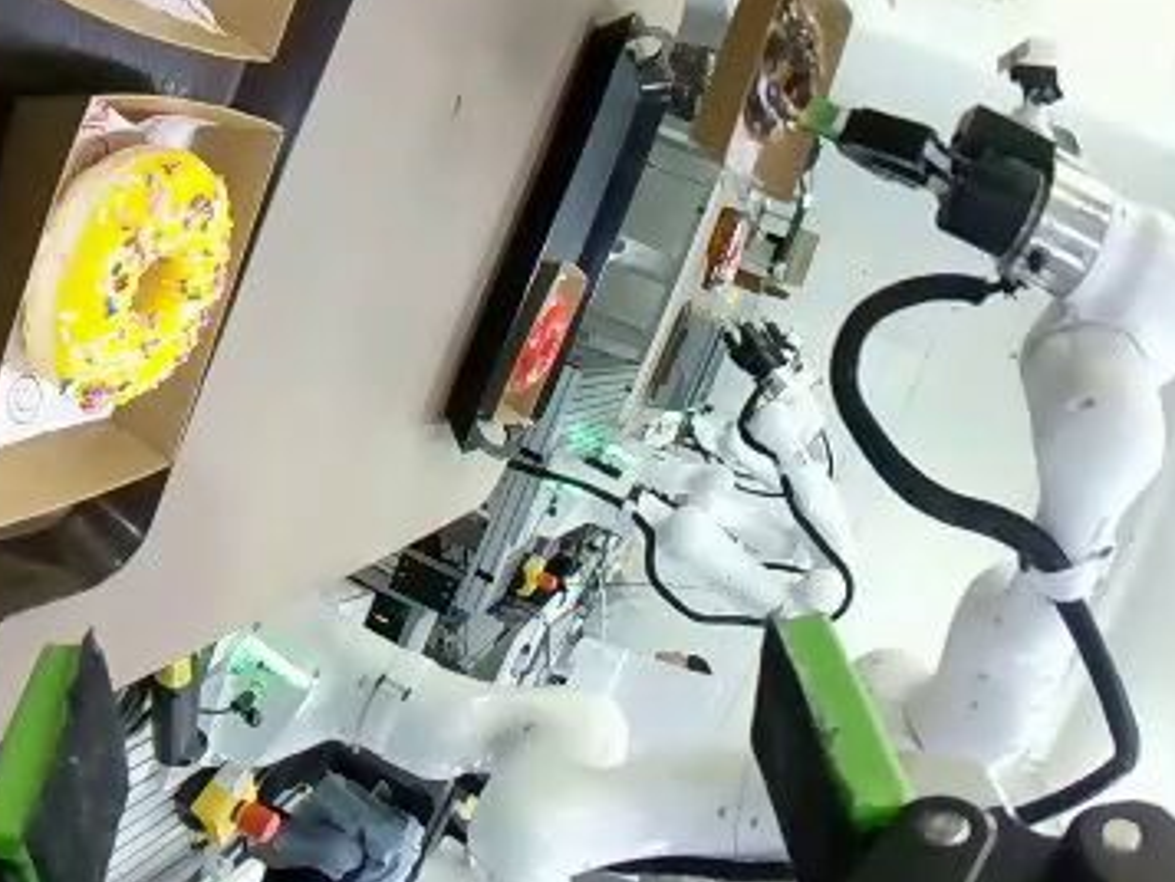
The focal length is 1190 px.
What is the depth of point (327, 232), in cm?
61.6
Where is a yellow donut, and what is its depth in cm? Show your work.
Location: (130, 278)
Edges: (85, 407), (171, 148)
Apparent span = √((171 - 85)² + (407 - 148)²) = 273 px
Actual span ≈ 9.5 cm
Depth = focal length · actual span / apparent span = 1190 · 9.5 / 273 = 41.4 cm
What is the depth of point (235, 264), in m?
0.456
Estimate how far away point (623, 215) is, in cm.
122.0
